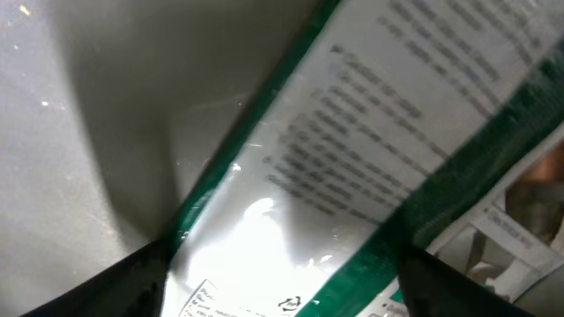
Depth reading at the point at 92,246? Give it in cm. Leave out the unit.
9.2
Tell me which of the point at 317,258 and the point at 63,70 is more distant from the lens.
point at 317,258
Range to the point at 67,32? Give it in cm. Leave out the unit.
6.6
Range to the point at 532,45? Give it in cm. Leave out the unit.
7.3
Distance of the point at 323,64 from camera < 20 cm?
yep
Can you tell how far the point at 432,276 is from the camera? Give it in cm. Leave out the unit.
7.5
